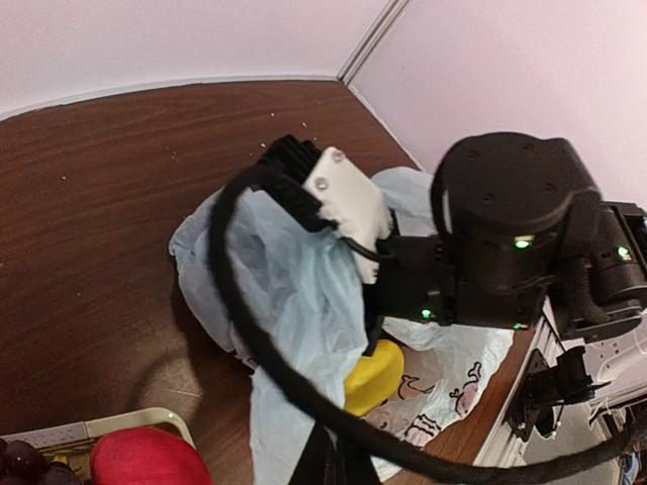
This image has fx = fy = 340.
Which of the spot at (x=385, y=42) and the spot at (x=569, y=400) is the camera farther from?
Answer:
In terms of distance to the camera, between the spot at (x=385, y=42) and the spot at (x=569, y=400) the larger belongs to the spot at (x=385, y=42).
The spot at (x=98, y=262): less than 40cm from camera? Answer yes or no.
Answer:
yes
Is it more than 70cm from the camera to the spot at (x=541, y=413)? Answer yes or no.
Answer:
no
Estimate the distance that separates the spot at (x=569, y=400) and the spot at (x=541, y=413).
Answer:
distance from the spot at (x=569, y=400) to the spot at (x=541, y=413) is roughly 8.9cm
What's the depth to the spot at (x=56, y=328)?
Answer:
Seen from the camera, the spot at (x=56, y=328) lies at a depth of 22.8cm.
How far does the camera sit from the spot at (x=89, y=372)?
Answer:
The depth of the spot at (x=89, y=372) is 22.9cm.
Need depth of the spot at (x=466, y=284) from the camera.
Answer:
The spot at (x=466, y=284) sits 17.9cm from the camera.
